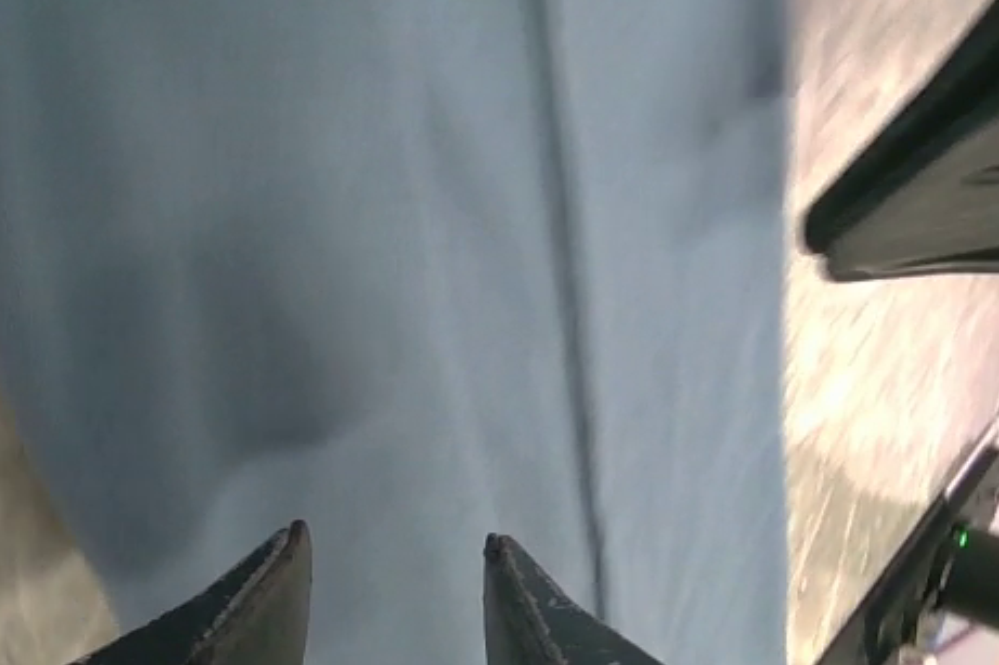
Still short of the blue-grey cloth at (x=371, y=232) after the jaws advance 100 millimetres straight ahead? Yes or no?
no
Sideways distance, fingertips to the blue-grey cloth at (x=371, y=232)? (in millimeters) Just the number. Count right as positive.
-8
